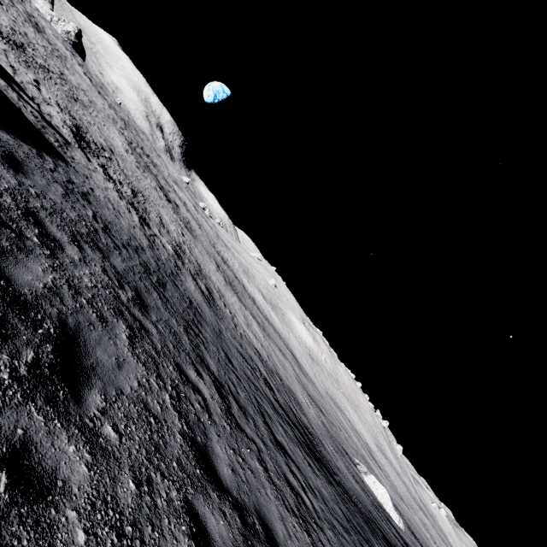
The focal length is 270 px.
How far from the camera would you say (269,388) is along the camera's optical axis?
53.7 feet

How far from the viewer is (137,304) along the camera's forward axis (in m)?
6.61

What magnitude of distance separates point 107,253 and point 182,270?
1114 cm

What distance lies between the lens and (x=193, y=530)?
294cm

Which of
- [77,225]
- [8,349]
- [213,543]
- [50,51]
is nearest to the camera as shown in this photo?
[8,349]

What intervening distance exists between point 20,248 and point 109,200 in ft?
38.3

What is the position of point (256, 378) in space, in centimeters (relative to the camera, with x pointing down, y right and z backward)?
(577, -92, -1507)

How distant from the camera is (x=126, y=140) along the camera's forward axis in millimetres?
43500

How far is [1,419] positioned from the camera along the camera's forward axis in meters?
2.04

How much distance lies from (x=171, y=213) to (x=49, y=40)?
1398 inches

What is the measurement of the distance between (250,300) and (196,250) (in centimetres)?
2037

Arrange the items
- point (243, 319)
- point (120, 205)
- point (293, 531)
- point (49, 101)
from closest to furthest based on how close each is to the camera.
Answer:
1. point (293, 531)
2. point (120, 205)
3. point (49, 101)
4. point (243, 319)

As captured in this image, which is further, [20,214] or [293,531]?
[293,531]

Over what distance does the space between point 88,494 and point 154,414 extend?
169 centimetres

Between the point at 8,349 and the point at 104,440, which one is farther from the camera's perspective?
the point at 104,440

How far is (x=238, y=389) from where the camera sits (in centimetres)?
952

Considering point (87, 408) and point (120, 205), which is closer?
point (87, 408)

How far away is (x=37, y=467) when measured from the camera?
6.64 feet

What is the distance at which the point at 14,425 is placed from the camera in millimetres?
2100

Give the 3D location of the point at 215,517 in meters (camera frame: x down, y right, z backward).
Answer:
(3.05, -0.72, -3.42)

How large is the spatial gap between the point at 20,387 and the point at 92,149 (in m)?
22.4

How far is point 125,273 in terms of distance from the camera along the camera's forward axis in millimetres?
7594

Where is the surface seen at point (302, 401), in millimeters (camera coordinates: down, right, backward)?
(12483, 2797, -26719)
